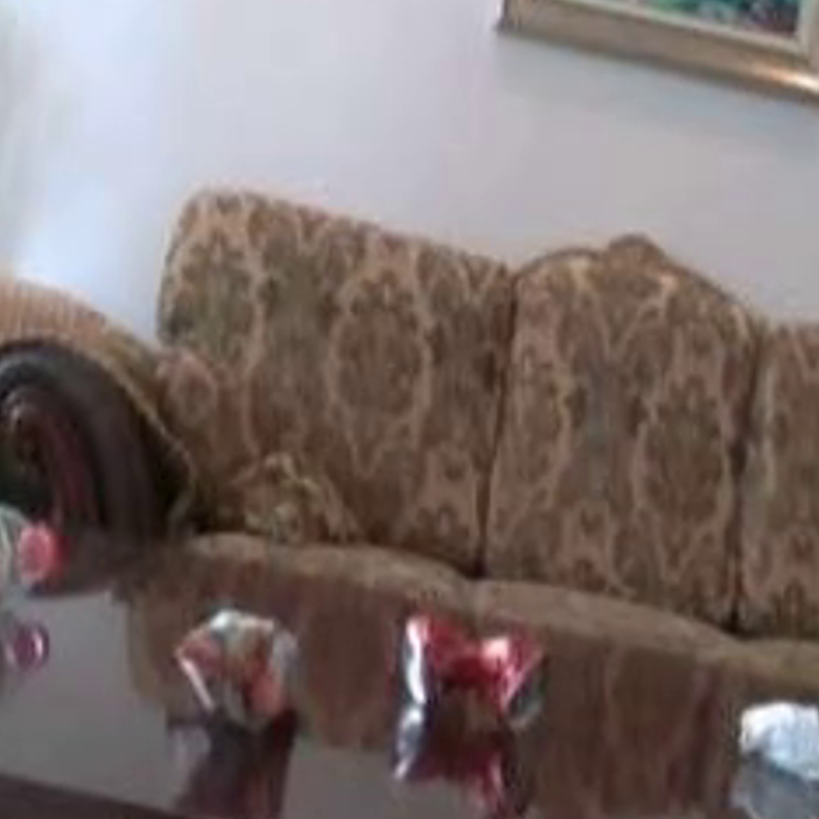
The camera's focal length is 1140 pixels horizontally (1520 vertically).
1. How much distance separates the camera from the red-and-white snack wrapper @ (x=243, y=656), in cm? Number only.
71.8
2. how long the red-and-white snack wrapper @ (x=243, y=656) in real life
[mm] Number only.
74
